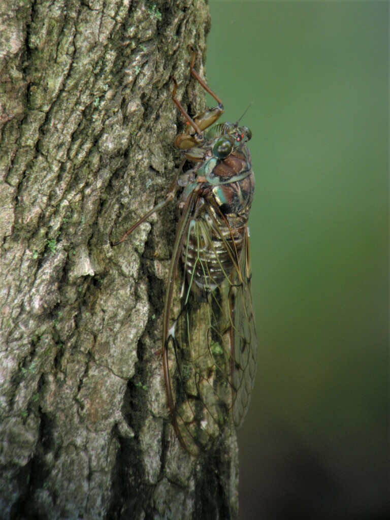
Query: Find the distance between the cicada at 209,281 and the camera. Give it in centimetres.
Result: The cicada at 209,281 appears at a camera distance of 11.2 cm.
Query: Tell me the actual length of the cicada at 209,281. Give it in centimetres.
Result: At its longest, the cicada at 209,281 measures roughly 7.4 cm.
